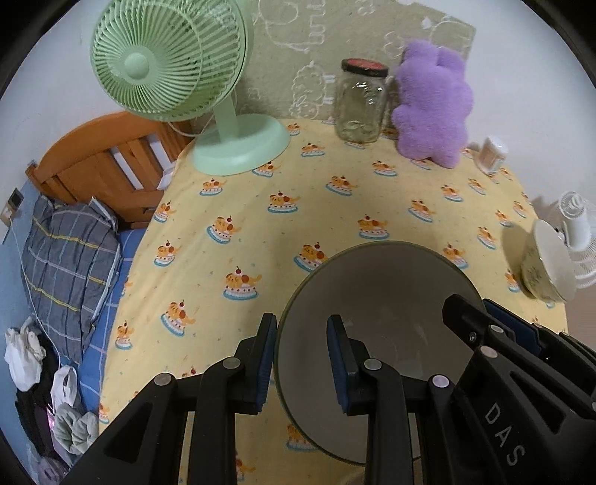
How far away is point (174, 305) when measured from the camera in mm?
222

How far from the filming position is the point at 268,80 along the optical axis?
322mm

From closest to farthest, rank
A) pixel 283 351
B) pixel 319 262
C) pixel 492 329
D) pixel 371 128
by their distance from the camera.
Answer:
pixel 492 329 < pixel 283 351 < pixel 319 262 < pixel 371 128

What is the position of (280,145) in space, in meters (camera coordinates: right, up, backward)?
(-0.031, 0.182, -0.331)

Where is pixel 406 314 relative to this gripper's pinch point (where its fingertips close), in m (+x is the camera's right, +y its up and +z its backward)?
(0.068, 0.000, -0.003)

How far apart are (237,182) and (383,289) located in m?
0.26

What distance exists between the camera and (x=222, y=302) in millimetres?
224

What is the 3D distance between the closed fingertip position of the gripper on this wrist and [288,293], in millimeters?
98

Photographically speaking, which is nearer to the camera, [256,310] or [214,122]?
[256,310]

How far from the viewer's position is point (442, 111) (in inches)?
9.47

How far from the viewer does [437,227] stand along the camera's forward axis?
0.26 meters

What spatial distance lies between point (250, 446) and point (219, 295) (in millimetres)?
157

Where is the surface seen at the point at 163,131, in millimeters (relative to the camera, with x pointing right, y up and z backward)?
(-301, 282, -378)

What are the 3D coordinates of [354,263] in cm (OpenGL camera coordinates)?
(3.1, -0.2, -12.8)

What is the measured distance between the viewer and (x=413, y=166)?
1.036 feet

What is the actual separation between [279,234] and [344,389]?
8.18 inches

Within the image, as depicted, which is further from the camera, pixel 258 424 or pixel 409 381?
pixel 258 424

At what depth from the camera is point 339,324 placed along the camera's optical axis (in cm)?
10.5

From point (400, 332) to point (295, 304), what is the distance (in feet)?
0.25

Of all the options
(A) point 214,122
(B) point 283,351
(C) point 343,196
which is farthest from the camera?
(A) point 214,122

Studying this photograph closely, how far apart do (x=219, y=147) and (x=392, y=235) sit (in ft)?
0.95

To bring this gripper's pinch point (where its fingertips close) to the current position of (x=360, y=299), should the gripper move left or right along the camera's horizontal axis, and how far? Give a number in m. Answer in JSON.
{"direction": "right", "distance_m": 0.036}

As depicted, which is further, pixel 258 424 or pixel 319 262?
pixel 319 262

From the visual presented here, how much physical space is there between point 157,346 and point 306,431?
0.19 m

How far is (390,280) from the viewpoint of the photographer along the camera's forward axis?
0.431ft

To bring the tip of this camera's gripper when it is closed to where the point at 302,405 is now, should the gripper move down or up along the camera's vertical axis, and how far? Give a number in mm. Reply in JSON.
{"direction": "down", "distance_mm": 37}

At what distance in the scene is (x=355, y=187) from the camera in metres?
0.29
